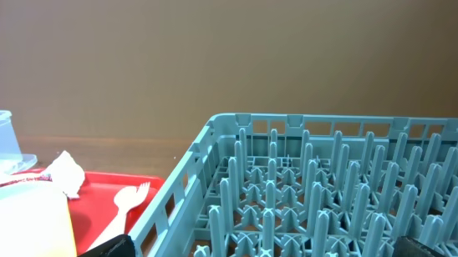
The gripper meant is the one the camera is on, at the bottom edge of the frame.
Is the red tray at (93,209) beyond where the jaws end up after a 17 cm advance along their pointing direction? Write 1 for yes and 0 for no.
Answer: 1
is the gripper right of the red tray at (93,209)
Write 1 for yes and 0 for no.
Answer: 1
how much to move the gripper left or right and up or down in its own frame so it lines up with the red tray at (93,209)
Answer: 25.6 cm to the left and 17.6 cm down
